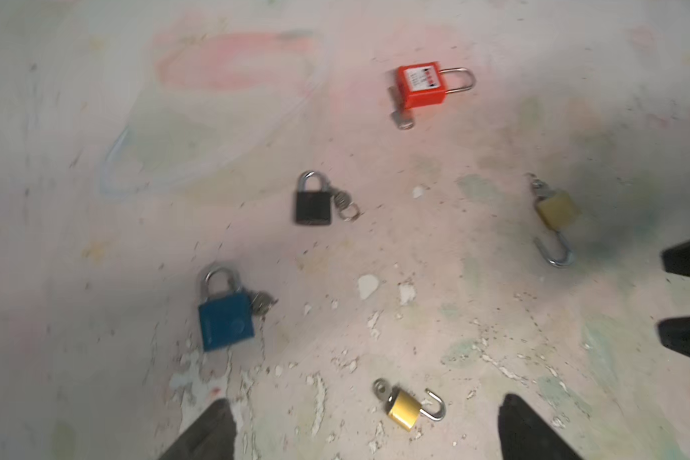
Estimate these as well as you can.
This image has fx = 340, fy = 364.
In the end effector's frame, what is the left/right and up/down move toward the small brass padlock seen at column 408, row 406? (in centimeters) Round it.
right: 4; down: 15

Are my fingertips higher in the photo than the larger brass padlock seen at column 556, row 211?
no

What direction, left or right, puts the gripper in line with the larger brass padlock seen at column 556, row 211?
right

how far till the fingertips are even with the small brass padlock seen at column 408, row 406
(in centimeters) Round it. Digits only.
11

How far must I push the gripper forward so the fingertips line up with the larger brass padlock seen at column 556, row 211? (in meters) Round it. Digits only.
0.23

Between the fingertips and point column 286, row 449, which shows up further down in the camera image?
point column 286, row 449

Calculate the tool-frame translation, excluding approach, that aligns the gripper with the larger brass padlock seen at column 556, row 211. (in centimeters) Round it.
right: 19; down: 5

